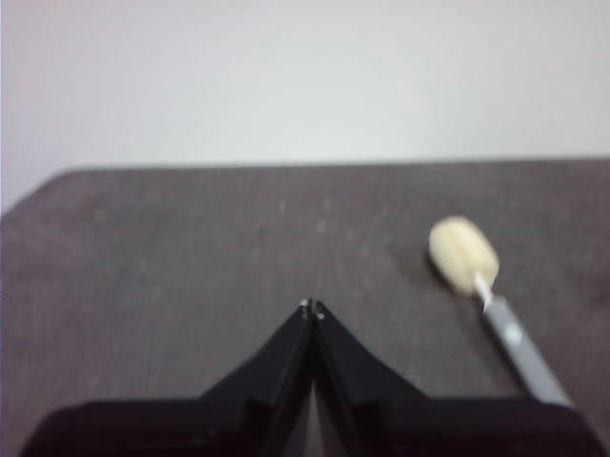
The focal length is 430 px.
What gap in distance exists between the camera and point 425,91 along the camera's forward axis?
28.66 inches

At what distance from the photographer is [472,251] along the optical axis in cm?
40.8

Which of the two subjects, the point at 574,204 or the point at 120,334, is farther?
the point at 574,204

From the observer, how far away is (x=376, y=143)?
2.499ft

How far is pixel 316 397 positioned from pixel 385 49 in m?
0.68

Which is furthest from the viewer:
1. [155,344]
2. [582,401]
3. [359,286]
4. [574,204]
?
[574,204]

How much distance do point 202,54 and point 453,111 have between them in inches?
16.73

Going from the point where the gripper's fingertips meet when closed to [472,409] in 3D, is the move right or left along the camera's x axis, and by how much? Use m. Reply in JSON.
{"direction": "right", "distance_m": 0.021}

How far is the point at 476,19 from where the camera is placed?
68.3cm

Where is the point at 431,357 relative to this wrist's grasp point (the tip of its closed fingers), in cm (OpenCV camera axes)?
(9.3, 7.4, 20.6)

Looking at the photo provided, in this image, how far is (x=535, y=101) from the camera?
0.75m

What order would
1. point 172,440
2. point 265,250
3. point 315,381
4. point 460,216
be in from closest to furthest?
point 172,440 < point 315,381 < point 265,250 < point 460,216

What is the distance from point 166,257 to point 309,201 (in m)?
0.23

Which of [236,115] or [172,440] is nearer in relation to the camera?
[172,440]

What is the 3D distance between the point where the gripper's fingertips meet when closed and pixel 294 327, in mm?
22

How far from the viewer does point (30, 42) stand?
64.8cm

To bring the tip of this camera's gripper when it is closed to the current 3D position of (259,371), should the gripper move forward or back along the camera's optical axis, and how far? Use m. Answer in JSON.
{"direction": "back", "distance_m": 0.044}

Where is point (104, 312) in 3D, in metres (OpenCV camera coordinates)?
(-0.184, 0.074, 0.386)

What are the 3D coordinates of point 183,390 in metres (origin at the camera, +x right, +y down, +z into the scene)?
(-0.091, 0.114, 0.306)

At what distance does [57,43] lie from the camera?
2.137 ft

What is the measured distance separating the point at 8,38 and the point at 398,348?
71.0cm

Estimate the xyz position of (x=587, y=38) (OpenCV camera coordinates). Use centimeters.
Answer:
(45.2, -31.4, 71.0)

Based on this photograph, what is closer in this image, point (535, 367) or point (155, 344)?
point (535, 367)

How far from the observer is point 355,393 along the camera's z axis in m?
0.08

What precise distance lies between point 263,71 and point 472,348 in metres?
0.53

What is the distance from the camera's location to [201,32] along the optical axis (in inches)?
25.99

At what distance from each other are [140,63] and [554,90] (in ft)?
2.25
